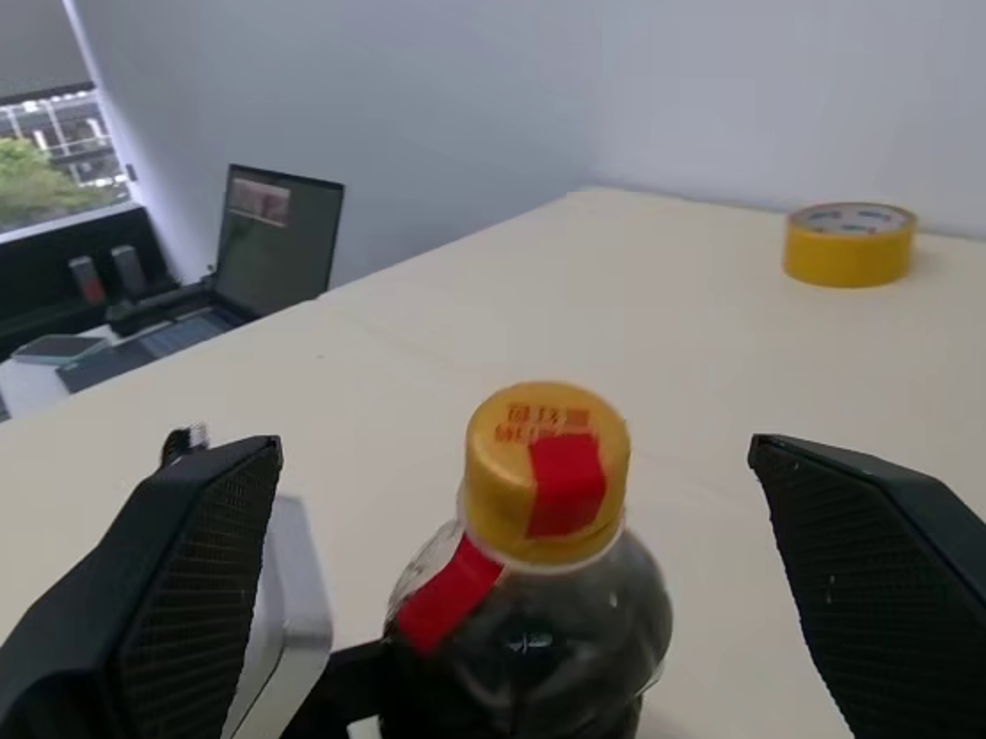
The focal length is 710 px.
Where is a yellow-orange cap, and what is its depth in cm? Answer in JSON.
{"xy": [546, 443], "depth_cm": 12.5}
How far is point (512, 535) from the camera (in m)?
0.13
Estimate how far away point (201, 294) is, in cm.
99.3
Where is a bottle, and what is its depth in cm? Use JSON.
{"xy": [530, 617], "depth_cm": 14.1}
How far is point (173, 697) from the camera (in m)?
0.07
